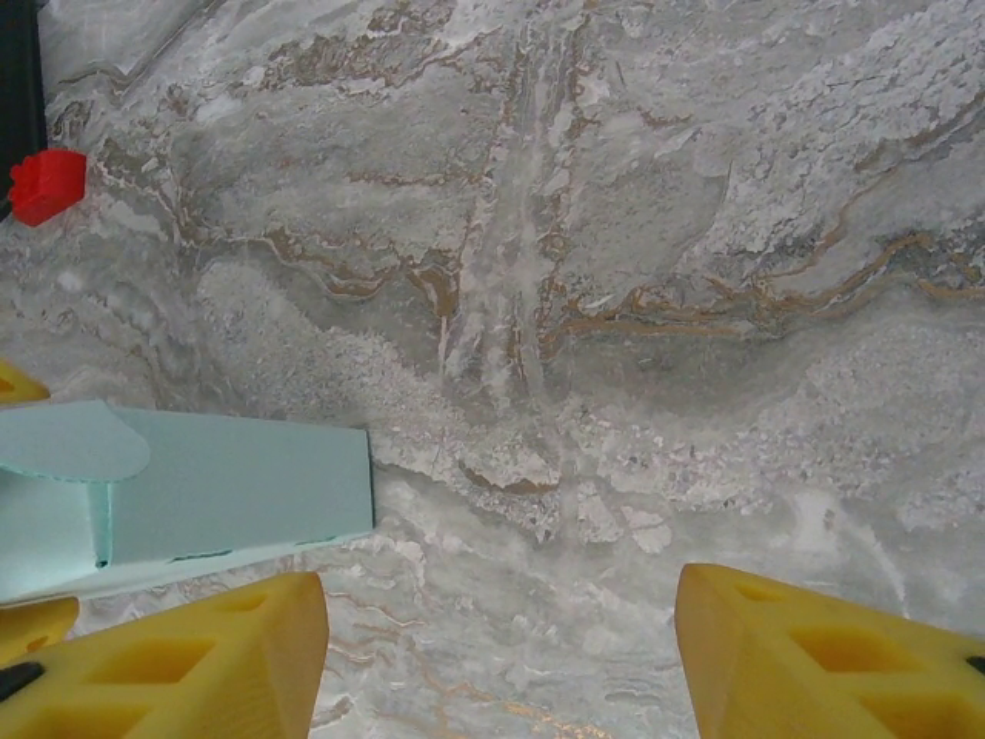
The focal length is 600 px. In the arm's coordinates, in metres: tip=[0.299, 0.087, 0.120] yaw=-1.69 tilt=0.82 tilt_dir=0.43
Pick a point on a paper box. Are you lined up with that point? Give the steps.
Paper box: pixel (125, 499)
Where the gripper would land if lowered straight down: (671, 552)
Offset right in the image ≈ -0.115 m
Offset up in the image ≈ 0.018 m
Image right, in the arm's axes = (cos(yaw), sin(yaw)) = (cos(-1.69), sin(-1.69)) = (-0.119, -0.993)
Image up, in the arm's axes = (-sin(yaw), cos(yaw)) = (0.993, -0.119)
Move = offset right × image right + offset up × image up = -0.115 × (-0.119, -0.993) + 0.018 × (0.993, -0.119) = (0.032, 0.112) m
Target = tip + move = (0.299, 0.087) + (0.032, 0.112) = (0.331, 0.199) m
Distance to move = √(0.032² + 0.112²) = 0.116 m
Lined up (within 0.02 m)? 0.116 ≥ 0.02, so no
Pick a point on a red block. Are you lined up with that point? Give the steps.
Red block: pixel (50, 177)
Where the gripper would land if lowered straight down: (671, 552)
Offset right in the image ≈ -0.372 m
Offset up in the image ≈ 0.231 m
Image right, in the arm's axes = (cos(yaw), sin(yaw)) = (cos(-1.69), sin(-1.69)) = (-0.119, -0.993)
Image up, in the arm's axes = (-sin(yaw), cos(yaw)) = (0.993, -0.119)
Move = offset right × image right + offset up × image up = -0.372 × (-0.119, -0.993) + 0.231 × (0.993, -0.119) = (0.274, 0.342) m
Target = tip + move = (0.299, 0.087) + (0.274, 0.342) = (0.573, 0.429) m
Distance to move = √(0.274² + 0.342²) = 0.438 m
Lined up (within 0.02 m)? 0.438 ≥ 0.02, so no
